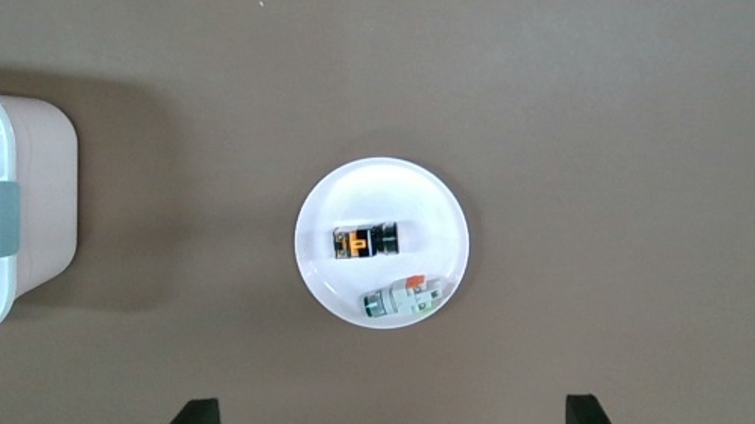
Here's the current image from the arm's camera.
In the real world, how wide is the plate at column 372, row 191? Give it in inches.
7.2 inches

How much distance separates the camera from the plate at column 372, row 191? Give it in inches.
24.6 inches

